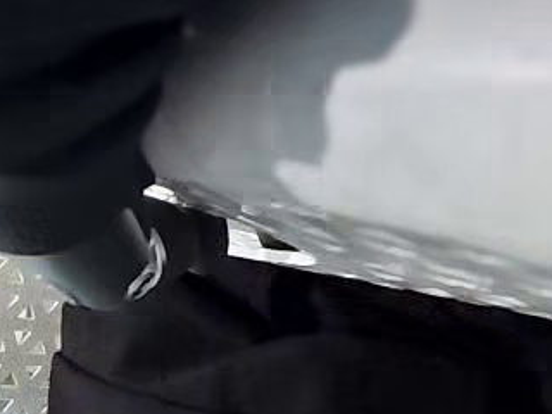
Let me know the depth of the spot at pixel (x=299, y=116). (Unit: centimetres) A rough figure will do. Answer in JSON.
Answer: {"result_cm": 8}
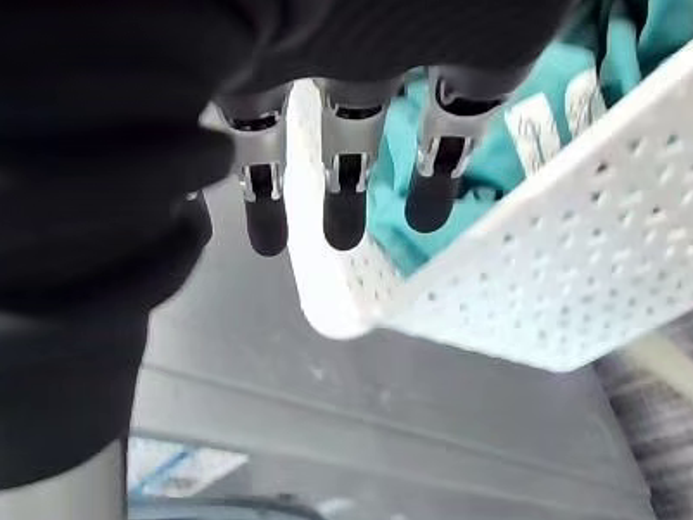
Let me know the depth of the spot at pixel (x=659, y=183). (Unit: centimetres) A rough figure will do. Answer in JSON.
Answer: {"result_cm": 16}
